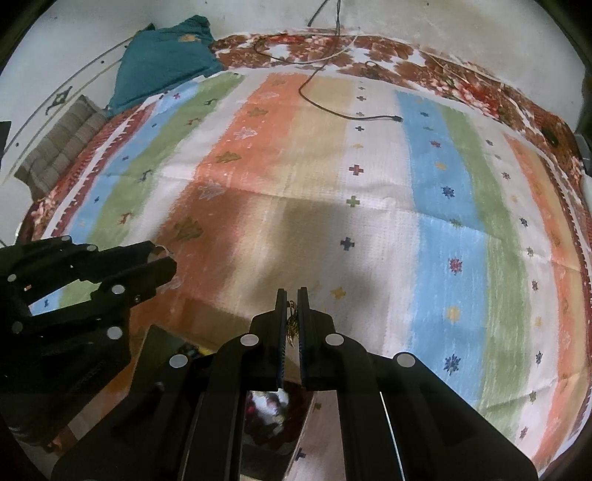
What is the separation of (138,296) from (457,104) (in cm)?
74.1

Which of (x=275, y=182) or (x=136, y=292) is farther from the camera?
(x=275, y=182)

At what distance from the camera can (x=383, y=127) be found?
347 millimetres

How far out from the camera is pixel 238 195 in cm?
28.9

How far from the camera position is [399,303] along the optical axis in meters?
0.21

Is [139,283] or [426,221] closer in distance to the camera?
[139,283]

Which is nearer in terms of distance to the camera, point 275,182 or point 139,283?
point 139,283

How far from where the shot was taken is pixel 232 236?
10.23 inches

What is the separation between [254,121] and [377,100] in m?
0.27

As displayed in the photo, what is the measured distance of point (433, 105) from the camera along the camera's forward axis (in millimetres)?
401

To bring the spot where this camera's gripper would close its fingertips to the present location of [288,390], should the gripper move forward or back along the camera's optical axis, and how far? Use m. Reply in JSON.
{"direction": "forward", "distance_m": 0.046}

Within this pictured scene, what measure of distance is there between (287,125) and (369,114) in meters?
0.16

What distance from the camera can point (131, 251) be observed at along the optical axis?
118 mm

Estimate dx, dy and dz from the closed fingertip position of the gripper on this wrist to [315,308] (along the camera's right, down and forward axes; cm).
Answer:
(1.9, 2.8, 8.9)

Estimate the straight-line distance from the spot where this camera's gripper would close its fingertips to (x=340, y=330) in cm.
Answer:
10.0

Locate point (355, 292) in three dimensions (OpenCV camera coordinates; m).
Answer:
(0.061, 0.051, 0.222)

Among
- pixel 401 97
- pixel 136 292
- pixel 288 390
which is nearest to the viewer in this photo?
pixel 136 292

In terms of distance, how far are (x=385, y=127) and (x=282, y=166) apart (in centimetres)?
20.9

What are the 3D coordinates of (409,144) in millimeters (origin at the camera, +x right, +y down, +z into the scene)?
(193, -165, 324)

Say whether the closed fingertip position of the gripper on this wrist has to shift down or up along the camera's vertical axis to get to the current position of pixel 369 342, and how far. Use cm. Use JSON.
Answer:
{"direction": "down", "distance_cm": 6.0}

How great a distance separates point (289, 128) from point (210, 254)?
0.25 m

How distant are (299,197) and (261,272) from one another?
10.6 centimetres

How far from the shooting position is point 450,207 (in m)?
0.26

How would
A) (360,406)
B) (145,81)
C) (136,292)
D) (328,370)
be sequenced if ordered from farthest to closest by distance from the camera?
(145,81), (136,292), (328,370), (360,406)

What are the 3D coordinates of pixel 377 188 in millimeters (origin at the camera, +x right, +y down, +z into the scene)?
(108, -70, 279)

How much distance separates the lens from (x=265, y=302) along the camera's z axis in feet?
0.73

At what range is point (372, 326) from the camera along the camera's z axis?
0.20 m
